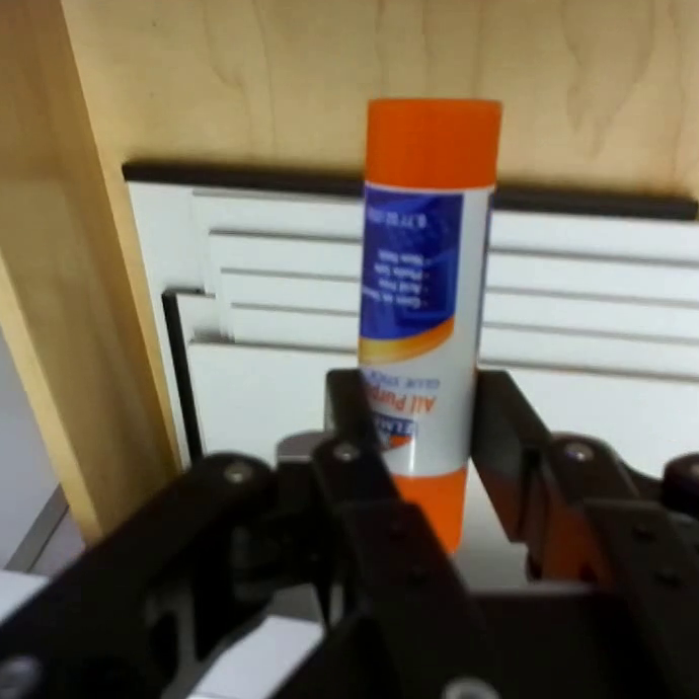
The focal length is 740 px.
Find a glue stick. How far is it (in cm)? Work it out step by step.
Pixel: (431, 135)
Edge pixels: (360, 320), (480, 326)
Size in the image = √((480 − 360)² + (326 − 320)²) = 120 px
True size ≈ 2.5 cm
Distance = focal length × true size / size in the image = 740 × 2.5 / 120 = 15.4 cm
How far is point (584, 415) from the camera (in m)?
0.323
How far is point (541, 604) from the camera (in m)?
0.095
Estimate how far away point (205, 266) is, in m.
0.333
